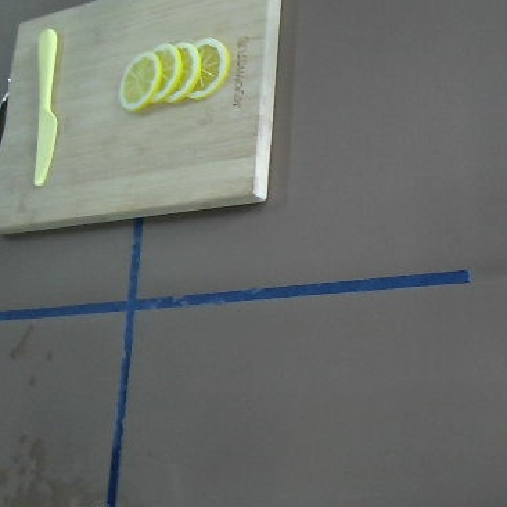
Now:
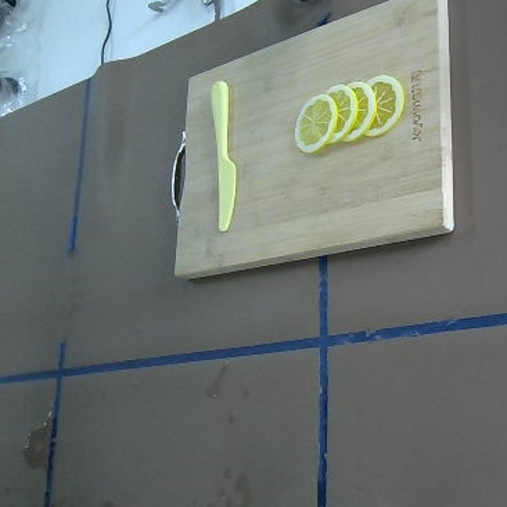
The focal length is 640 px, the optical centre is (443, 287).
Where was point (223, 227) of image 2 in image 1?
[38, 182]
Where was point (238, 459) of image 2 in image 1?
[36, 422]
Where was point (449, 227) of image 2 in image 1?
[261, 196]
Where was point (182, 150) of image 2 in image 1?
[6, 98]
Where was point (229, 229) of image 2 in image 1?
[44, 184]
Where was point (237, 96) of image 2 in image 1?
[66, 47]
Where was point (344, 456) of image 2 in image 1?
[140, 422]
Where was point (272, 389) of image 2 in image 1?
[75, 352]
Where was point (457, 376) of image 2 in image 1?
[256, 344]
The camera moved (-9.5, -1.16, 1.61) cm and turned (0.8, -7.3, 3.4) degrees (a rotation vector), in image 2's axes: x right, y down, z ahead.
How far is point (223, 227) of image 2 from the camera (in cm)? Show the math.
Same point in image 1: (38, 182)
Lens distortion: small
With the camera's turn undone = (38, 182) rotated by (-0.8, 7.3, -3.4) degrees = (140, 218)
Shift in x = 140 - 223 = -83 px
Pixels from centre = 140 - 443 = -303 px
Depth = (focal length × move right - pixels from centre × move ahead) / shift = (640 × (-9.5) - (-303) × 1.61) / (-83) = (-6080 - (-487.83)) / (-83) = -5592.17 / (-83) = 67.4 cm
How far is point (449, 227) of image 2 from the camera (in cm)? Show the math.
Same point in image 1: (261, 196)
Lens distortion: small
With the camera's turn undone = (261, 196) rotated by (-0.8, 7.3, -3.4) degrees = (342, 216)
Shift in x = 342 - 449 = -107 px
Pixels from centre = 342 - 443 = -101 px
Depth = (focal length × move right - pixels from centre × move ahead) / shift = (640 × (-9.5) - (-101) × 1.61) / (-107) = (-6080 - (-162.61)) / (-107) = -5917.39 / (-107) = 55.3 cm
